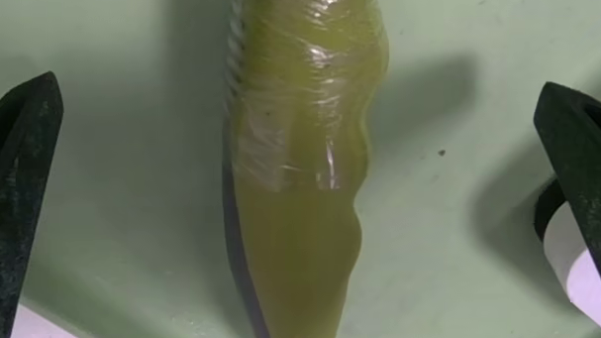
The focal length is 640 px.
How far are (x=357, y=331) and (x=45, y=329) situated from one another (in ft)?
0.273

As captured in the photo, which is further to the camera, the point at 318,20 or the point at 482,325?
the point at 482,325

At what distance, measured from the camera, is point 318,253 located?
5.03 inches

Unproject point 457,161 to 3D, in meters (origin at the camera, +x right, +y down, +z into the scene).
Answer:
(0.037, -0.002, 0.154)

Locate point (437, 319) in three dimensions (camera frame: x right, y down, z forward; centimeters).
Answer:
(3.6, 4.0, 17.9)

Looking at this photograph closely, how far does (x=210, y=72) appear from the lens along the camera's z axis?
0.134 metres

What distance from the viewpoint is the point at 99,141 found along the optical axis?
139 millimetres

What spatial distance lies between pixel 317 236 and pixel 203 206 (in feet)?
0.121

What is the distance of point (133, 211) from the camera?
0.149 m

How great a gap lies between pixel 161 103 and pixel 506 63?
7.6 cm

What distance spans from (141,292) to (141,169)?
36mm

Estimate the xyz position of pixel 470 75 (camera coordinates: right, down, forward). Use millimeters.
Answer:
(37, -21, 143)

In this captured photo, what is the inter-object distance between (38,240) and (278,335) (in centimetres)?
6.2

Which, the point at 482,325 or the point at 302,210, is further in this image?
the point at 482,325

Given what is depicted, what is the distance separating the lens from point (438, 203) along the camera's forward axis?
0.159 metres

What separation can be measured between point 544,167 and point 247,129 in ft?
0.265

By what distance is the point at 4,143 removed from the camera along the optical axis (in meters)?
0.094

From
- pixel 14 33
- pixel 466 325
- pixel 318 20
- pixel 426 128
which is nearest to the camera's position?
pixel 318 20

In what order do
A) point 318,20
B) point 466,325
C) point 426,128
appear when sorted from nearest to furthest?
point 318,20 < point 426,128 < point 466,325

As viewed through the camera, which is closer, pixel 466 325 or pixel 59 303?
pixel 59 303

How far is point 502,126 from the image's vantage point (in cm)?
15.0

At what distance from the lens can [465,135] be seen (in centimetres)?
15.0

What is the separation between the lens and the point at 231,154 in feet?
0.392
